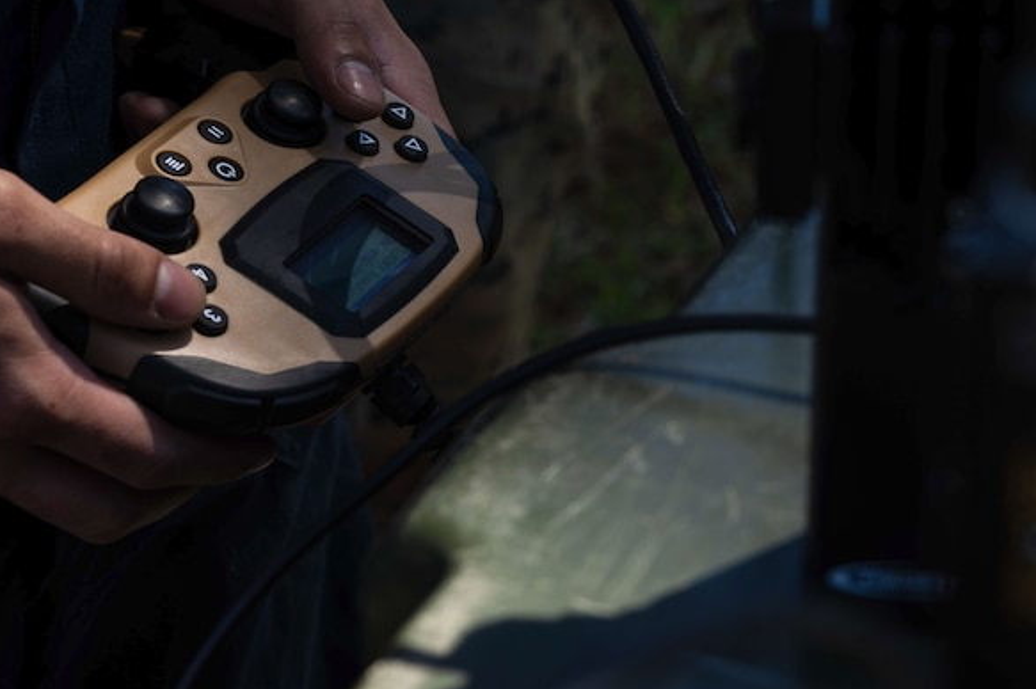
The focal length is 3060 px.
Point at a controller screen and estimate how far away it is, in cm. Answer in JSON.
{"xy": [354, 258], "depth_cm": 109.3}
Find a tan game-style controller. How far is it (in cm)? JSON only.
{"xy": [285, 249], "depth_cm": 108.7}
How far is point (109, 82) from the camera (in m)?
1.25
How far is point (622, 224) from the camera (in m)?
2.52
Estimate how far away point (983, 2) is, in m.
0.82
